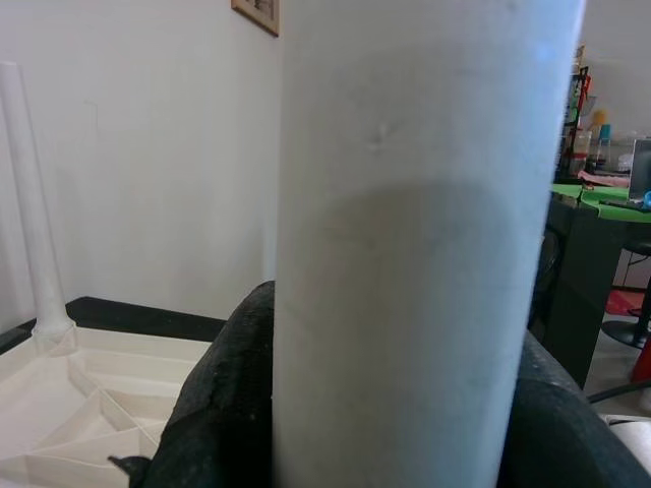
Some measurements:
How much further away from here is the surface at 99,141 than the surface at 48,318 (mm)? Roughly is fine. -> about 192mm
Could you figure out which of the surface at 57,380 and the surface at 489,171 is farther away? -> the surface at 57,380
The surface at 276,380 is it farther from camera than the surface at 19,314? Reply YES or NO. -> NO
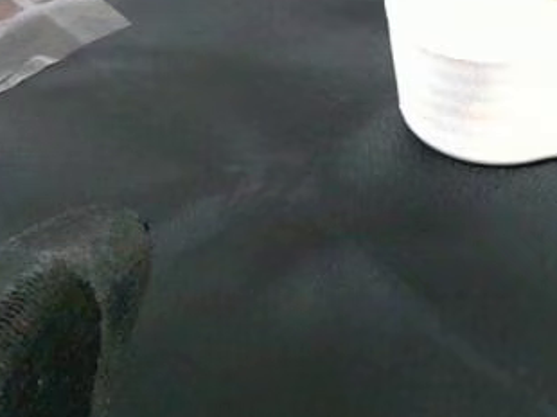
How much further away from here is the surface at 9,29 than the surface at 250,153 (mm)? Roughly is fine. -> about 73mm
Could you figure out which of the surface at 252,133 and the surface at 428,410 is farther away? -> the surface at 252,133
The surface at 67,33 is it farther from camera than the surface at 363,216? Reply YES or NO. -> YES
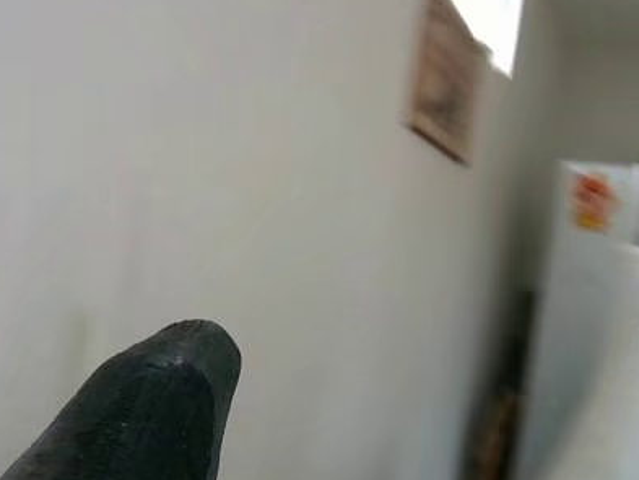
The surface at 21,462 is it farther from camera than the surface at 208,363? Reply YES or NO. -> NO
